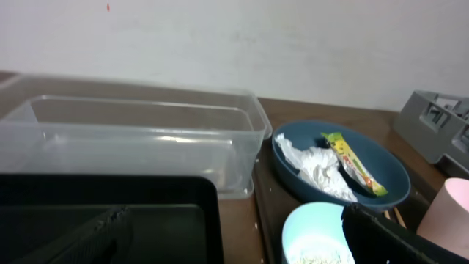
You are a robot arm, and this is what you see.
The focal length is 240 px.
**Turning the photo upside down by flipping it top to bottom, on which side would the black tray @ (51,204) appear, right or left?
(1) right
(2) left**
2

**If a hand at the photo's centre retreats from the black tray @ (51,204), does it go left or right?
(1) right
(2) left**
1

